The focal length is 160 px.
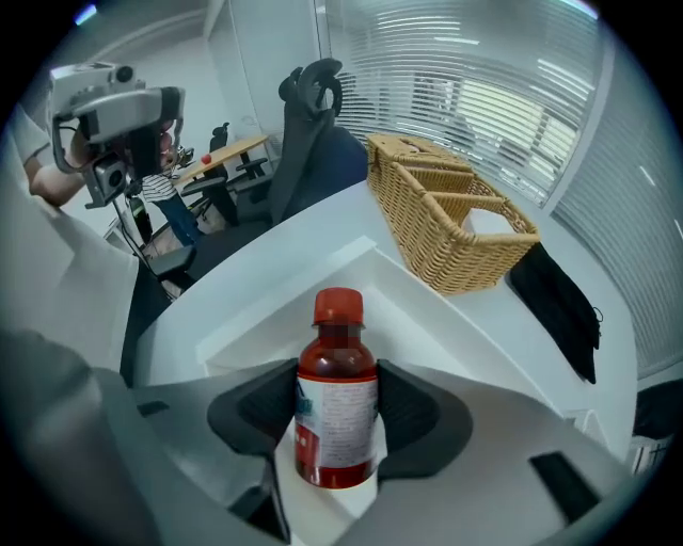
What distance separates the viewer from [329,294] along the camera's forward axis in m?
0.102

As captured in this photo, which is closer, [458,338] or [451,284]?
[458,338]

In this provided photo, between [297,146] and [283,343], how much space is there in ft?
1.483

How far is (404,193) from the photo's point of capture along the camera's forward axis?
0.162 metres

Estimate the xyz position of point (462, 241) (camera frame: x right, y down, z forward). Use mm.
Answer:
(85, -25, 97)

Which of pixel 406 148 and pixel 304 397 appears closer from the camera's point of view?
pixel 304 397

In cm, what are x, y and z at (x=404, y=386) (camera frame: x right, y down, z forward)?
(3.1, 5.4, 6.8)

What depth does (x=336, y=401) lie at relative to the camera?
0.075 metres

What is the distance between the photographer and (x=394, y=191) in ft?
0.626

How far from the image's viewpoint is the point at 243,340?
100 millimetres

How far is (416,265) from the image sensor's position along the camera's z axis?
165 millimetres

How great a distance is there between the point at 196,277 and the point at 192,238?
1.113ft

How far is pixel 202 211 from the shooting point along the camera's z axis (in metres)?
1.270

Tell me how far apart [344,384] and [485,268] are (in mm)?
157

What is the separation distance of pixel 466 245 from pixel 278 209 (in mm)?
477

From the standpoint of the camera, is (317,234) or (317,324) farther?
(317,234)

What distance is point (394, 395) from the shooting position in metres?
0.076

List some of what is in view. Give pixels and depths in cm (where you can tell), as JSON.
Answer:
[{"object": "small bottle", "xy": [336, 428]}, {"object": "open white box", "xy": [273, 328], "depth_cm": 11.4}]
